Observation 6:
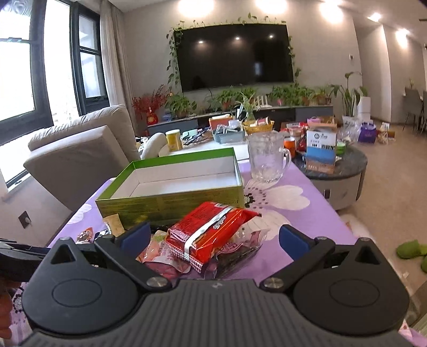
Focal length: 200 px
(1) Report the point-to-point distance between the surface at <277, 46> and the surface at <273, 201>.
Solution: 2.74 m
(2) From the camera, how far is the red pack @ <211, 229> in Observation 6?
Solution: 0.22 m
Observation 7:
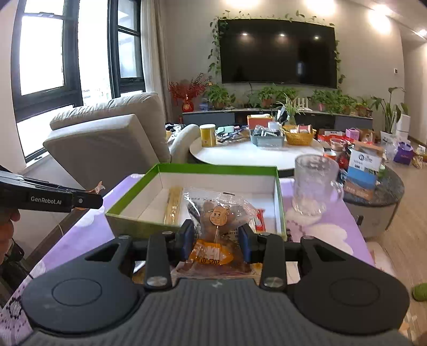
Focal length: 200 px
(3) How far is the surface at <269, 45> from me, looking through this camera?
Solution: 2.04 m
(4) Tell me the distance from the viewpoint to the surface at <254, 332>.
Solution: 0.04 m
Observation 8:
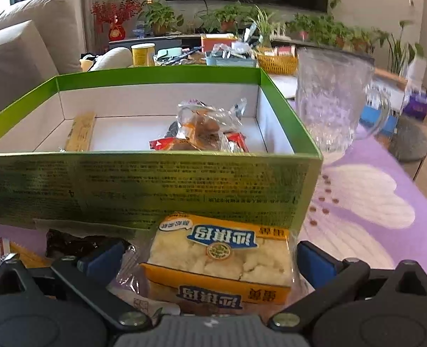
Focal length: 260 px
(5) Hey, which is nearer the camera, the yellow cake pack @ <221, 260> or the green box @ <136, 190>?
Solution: the yellow cake pack
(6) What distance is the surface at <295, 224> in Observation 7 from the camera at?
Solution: 0.33 m
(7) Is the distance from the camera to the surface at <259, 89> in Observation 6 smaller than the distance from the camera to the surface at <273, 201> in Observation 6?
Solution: no
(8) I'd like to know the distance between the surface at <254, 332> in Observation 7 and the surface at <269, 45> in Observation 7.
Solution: 2.71 m
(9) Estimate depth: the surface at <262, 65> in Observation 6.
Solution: 2.35 m
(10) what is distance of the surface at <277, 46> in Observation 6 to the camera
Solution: 2.22 m
